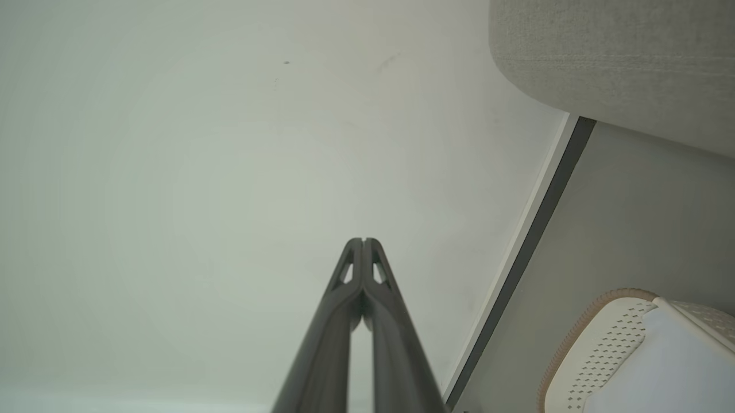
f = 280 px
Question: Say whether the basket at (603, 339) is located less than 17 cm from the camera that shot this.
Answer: No

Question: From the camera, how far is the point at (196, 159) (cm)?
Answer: 52.6 cm

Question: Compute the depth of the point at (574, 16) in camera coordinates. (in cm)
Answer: 20.1 cm

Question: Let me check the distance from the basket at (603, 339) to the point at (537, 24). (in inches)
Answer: 16.7 in

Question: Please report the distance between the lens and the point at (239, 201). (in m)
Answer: 0.575 m

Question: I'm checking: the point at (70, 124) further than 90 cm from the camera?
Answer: No

